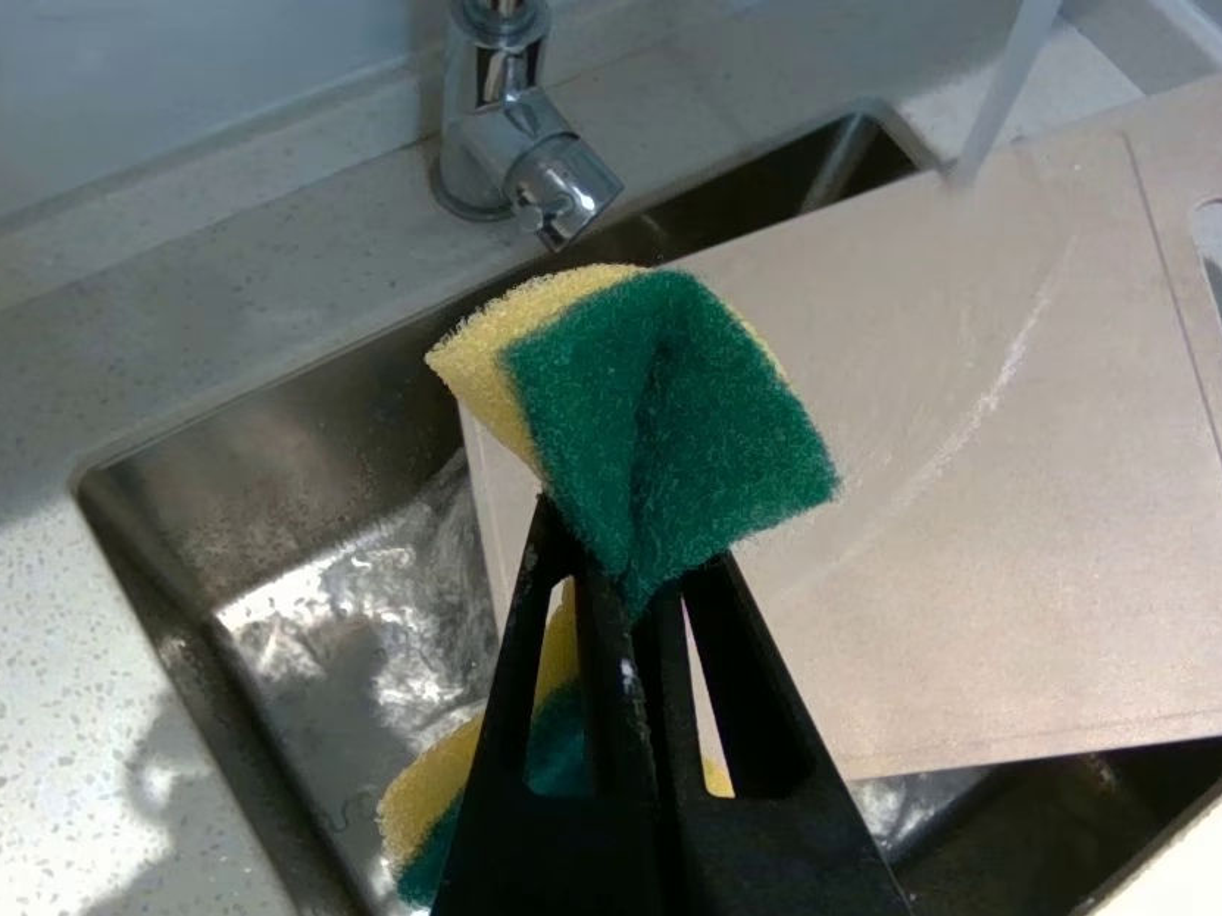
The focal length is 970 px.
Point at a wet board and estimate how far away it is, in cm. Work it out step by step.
Pixel: (1035, 471)
Edge pixels: (982, 173), (1159, 742)
Span in the image = sqrt((1159 - 982)^2 + (742 - 173)^2) = 596 px
Physical span ≈ 23.8 cm
Distance from the camera = focal length * physical span / span in the image = 970 * 23.8 / 596 = 38.7 cm
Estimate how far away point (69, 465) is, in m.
0.433
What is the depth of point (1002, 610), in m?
0.371
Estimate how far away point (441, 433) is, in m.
0.608
